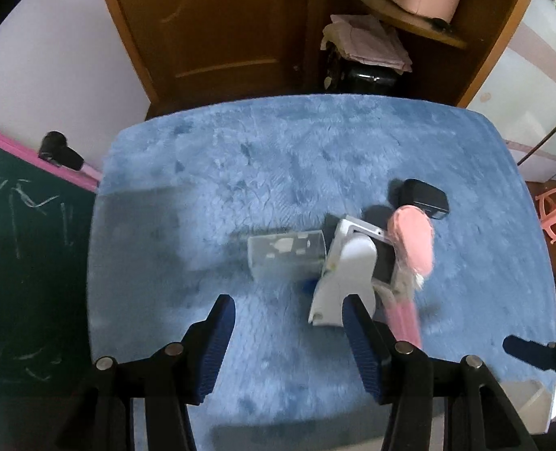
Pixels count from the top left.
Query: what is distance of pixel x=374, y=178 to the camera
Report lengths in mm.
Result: Around 258 mm.
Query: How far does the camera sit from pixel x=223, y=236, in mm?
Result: Around 237 mm.
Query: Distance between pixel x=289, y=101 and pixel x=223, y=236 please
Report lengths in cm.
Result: Around 19.9 cm.
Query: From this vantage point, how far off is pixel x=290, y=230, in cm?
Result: Around 23.8 cm.
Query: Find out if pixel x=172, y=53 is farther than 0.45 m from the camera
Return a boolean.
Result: True
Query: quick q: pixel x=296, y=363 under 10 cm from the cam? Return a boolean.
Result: False
